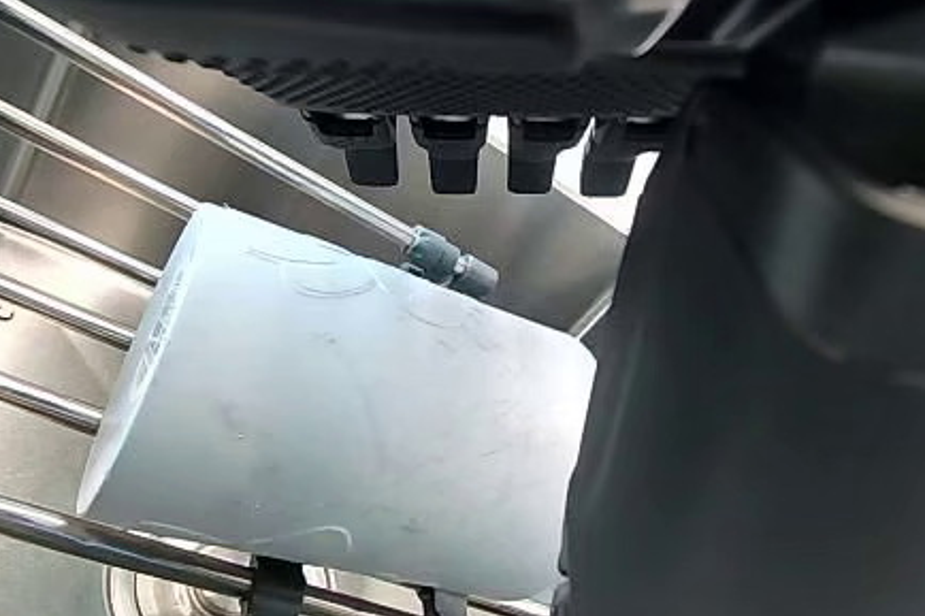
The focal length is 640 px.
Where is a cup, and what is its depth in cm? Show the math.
Location: (339, 431)
Edges: (312, 562), (377, 260)
Apparent span = √((377 − 312)² + (562 − 260)²) = 309 px
Physical span ≈ 7.4 cm
Depth = focal length × physical span ÷ apparent span = 640 × 7.4 ÷ 309 = 15.3 cm
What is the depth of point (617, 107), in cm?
7.3
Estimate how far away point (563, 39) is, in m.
0.052
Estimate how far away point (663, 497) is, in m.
0.059
